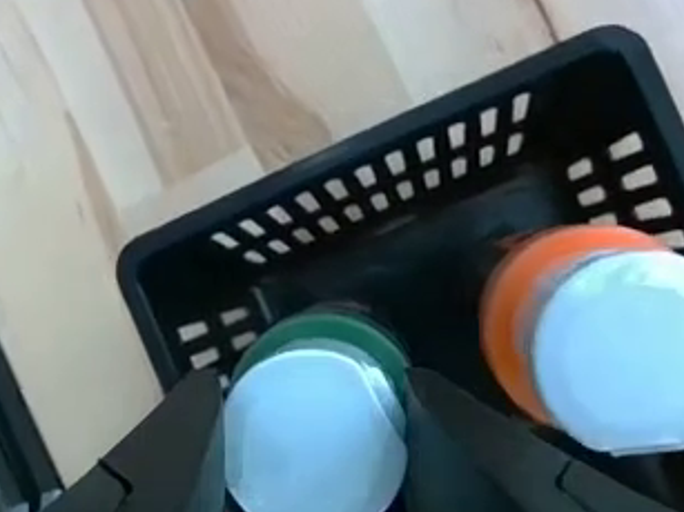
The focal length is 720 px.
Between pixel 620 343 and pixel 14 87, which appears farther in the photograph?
pixel 14 87

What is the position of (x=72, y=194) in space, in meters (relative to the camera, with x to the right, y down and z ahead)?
(-0.081, -0.019, 0.212)

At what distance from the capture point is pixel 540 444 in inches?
3.21

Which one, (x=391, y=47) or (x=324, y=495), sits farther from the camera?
(x=391, y=47)

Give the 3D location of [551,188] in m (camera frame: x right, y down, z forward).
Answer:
(0.053, -0.017, 0.194)

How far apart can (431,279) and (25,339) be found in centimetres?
12.3

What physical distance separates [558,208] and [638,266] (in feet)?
0.327

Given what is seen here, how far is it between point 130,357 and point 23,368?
1.42 inches

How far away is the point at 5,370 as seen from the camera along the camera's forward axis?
0.705 feet

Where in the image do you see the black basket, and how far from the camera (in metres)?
(595,92), 0.154 metres

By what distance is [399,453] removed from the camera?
3.69 inches

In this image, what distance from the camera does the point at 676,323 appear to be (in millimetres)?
95

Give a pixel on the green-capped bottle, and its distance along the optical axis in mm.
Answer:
(313, 437), 93 mm

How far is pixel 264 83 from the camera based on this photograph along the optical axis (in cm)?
20.5

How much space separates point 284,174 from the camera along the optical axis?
150 millimetres

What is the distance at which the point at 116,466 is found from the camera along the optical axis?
0.071 metres

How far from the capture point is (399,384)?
0.334 feet

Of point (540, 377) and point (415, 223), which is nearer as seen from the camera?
point (540, 377)
